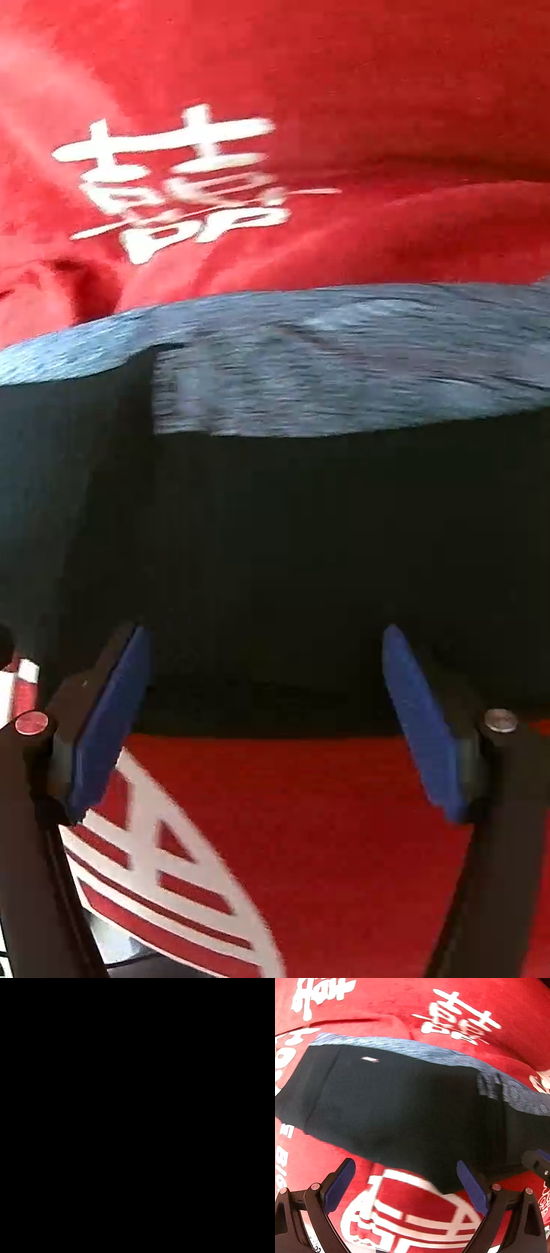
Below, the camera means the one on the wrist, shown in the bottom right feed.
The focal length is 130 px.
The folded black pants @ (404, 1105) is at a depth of 17.1cm.
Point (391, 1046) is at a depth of 18.2cm.
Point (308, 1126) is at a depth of 13.5cm.
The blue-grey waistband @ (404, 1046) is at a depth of 18.5cm.
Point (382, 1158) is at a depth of 15.0cm.
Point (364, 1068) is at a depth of 17.0cm.
